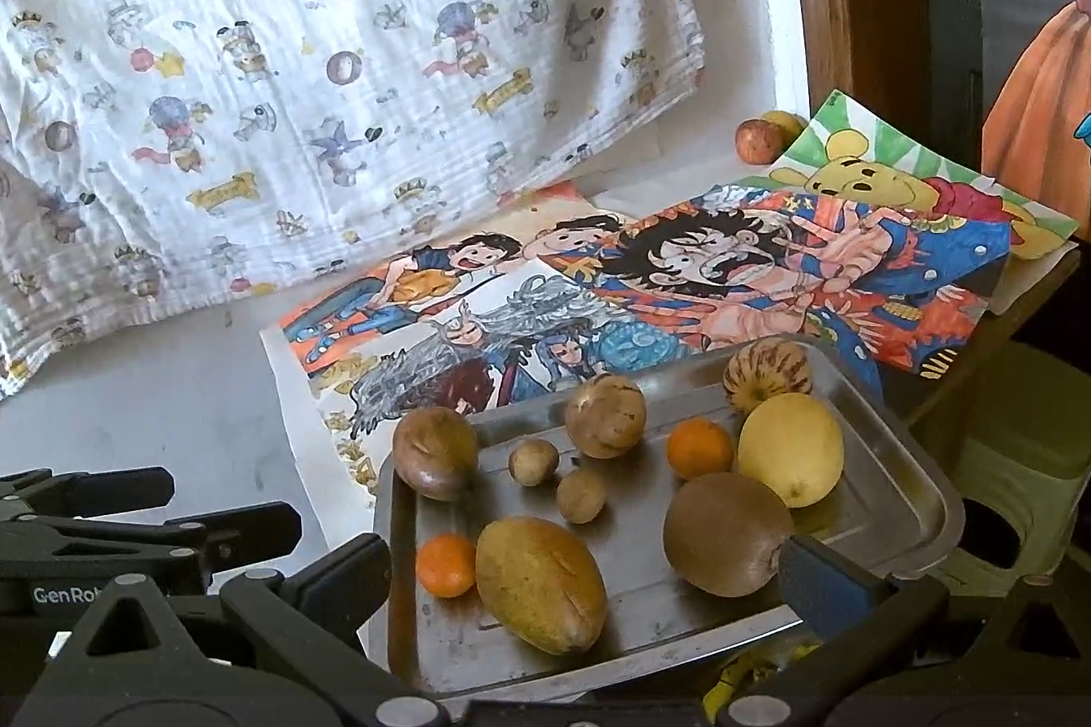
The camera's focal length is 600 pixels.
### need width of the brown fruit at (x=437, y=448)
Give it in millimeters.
I'd say 49 millimeters.

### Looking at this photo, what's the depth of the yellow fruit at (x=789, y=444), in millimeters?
That's 277 millimeters.

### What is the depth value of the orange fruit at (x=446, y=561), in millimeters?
Somewhere near 289 millimeters.

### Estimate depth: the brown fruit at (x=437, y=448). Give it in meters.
Maybe 0.325 meters.

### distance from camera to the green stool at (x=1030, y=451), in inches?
Estimated at 23.7 inches.

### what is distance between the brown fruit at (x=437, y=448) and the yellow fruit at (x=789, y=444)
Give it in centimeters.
That's roughly 18.5 centimeters.

